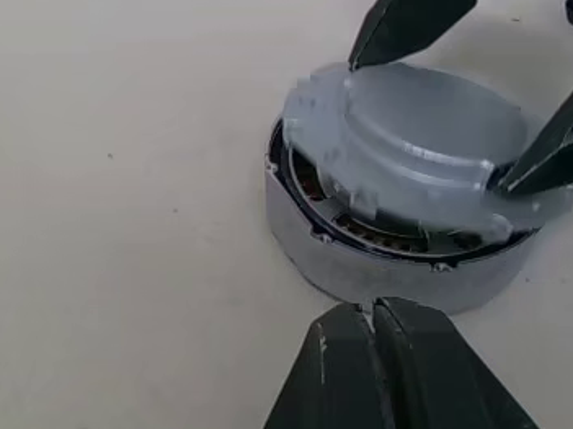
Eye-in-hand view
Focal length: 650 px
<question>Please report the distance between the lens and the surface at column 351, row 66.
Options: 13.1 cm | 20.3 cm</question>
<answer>20.3 cm</answer>
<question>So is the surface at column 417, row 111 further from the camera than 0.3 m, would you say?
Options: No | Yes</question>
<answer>No</answer>
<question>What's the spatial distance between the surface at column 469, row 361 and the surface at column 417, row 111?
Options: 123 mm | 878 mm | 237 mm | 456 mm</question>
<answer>123 mm</answer>
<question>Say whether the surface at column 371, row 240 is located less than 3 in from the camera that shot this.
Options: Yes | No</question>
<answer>No</answer>
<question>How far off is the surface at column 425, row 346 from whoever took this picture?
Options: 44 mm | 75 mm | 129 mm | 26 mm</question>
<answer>75 mm</answer>
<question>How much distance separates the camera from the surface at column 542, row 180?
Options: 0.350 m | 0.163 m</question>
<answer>0.163 m</answer>
